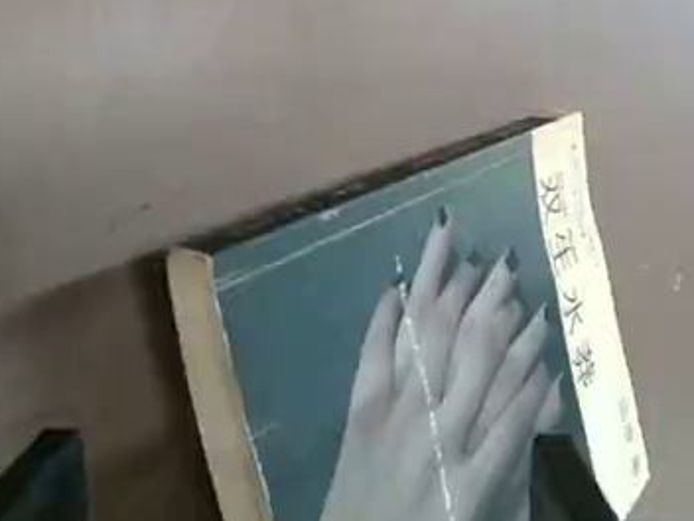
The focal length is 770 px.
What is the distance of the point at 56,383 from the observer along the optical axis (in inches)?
6.62

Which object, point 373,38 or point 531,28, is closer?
point 373,38

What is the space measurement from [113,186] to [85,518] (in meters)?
0.07

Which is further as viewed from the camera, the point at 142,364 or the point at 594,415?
the point at 594,415

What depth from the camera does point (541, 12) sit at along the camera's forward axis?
321mm

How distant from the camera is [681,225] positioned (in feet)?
1.41

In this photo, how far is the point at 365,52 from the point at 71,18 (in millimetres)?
99

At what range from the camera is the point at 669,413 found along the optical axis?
408 mm

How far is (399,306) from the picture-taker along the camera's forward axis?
0.682 ft

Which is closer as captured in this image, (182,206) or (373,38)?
(182,206)

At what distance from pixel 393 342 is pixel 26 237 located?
0.309 ft

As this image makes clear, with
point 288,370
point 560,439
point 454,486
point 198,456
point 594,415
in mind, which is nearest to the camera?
point 560,439

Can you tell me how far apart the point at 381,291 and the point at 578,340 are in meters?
0.13

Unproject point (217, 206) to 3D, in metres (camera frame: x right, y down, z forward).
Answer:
(-0.034, -0.014, 0.199)

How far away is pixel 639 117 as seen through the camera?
393mm

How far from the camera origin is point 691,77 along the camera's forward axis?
0.45 metres

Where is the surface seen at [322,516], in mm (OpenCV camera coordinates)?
(-6, 58, 179)

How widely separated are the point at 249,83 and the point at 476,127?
0.355ft

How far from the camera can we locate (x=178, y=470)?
19.1 cm

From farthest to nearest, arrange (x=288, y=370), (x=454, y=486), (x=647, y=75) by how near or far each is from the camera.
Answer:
1. (x=647, y=75)
2. (x=454, y=486)
3. (x=288, y=370)

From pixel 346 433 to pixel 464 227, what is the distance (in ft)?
0.26

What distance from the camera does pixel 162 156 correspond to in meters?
0.19

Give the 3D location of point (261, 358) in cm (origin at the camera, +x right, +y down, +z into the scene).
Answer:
(-1.8, 2.0, 16.5)
